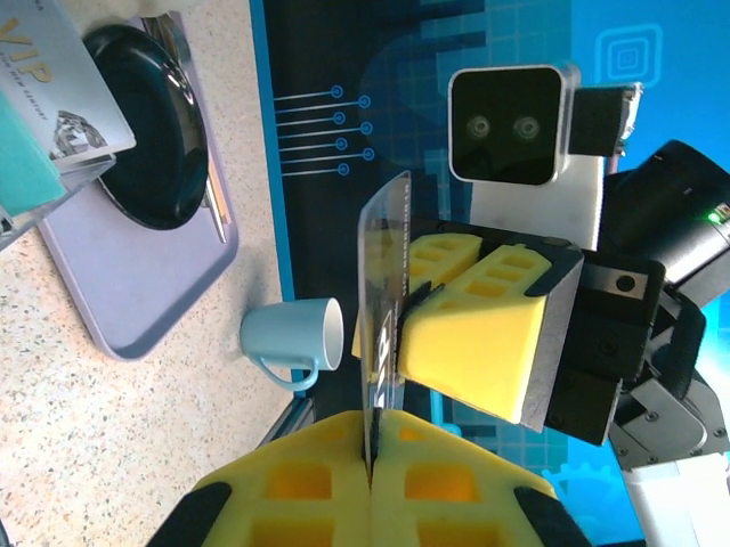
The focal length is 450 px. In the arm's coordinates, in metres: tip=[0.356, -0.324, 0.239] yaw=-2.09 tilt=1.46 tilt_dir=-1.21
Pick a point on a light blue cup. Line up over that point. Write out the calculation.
Light blue cup: at (292, 336)
Where the gripper would land: left of the picture
Gap right in the picture ≈ 0.355 m
Gap up in the picture ≈ 0.122 m
Picture right, in the arm's axes = (cos(yaw), sin(yaw)) = (cos(-2.09), sin(-2.09)) = (-0.496, -0.868)
Picture up, in the arm's axes = (-sin(yaw), cos(yaw)) = (0.868, -0.496)
Move = gap right × picture right + gap up × picture up = 0.355 × (-0.496, -0.868) + 0.122 × (0.868, -0.496) = (-0.070, -0.369) m
Goal = tip + move = (0.356, -0.324) + (-0.070, -0.369) = (0.286, -0.693) m
Distance to move = √((-0.070)² + (-0.369)²) = 0.376 m
Lined up already (within 0.02 m)? 0.376 ≥ 0.02, so no
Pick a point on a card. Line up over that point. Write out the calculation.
Card: at (382, 296)
Where the gripper would land: left of the picture
Gap right in the picture ≈ -0.017 m (measured parallel to the ground, though from here the point appears right of the landing spot)
Gap up in the picture ≈ 0.025 m
Picture right, in the arm's axes = (cos(yaw), sin(yaw)) = (cos(-2.09), sin(-2.09)) = (-0.496, -0.868)
Picture up, in the arm's axes = (-sin(yaw), cos(yaw)) = (0.868, -0.496)
Move = gap right × picture right + gap up × picture up = -0.017 × (-0.496, -0.868) + 0.025 × (0.868, -0.496) = (0.030, 0.002) m
Goal = tip + move = (0.356, -0.324) + (0.030, 0.002) = (0.386, -0.322) m
Distance to move = √(0.030² + 0.002²) = 0.030 m
Lined up already (within 0.02 m)? 0.030 ≥ 0.02, so no
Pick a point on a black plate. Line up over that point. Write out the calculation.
Black plate: at (148, 125)
Where the gripper would land: left of the picture
Gap right in the picture ≈ 0.137 m
Gap up in the picture ≈ 0.235 m
Picture right, in the arm's axes = (cos(yaw), sin(yaw)) = (cos(-2.09), sin(-2.09)) = (-0.496, -0.868)
Picture up, in the arm's axes = (-sin(yaw), cos(yaw)) = (0.868, -0.496)
Move = gap right × picture right + gap up × picture up = 0.137 × (-0.496, -0.868) + 0.235 × (0.868, -0.496) = (0.136, -0.235) m
Goal = tip + move = (0.356, -0.324) + (0.136, -0.235) = (0.492, -0.559) m
Distance to move = √(0.136² + (-0.235)²) = 0.272 m
Lined up already (within 0.02 m)? 0.272 ≥ 0.02, so no
